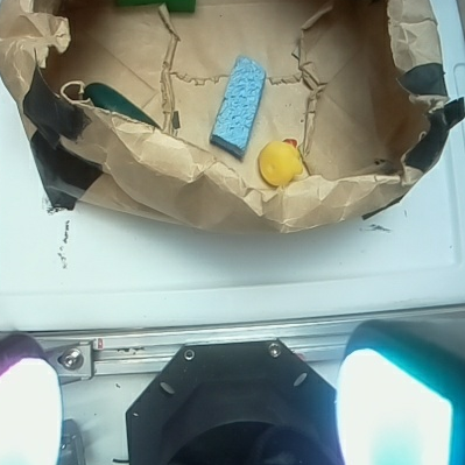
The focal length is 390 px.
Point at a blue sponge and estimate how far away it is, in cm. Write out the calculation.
Location: (231, 134)
Edges: (226, 149), (254, 61)
Span in the image = √((254 − 226)² + (149 − 61)²) = 92 px
Actual span ≈ 7.1 cm
Depth = focal length × actual span ÷ span in the image = 390 × 7.1 ÷ 92 = 30.1 cm
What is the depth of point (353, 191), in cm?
19.5
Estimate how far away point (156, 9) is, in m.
0.31
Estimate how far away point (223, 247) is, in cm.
29.9
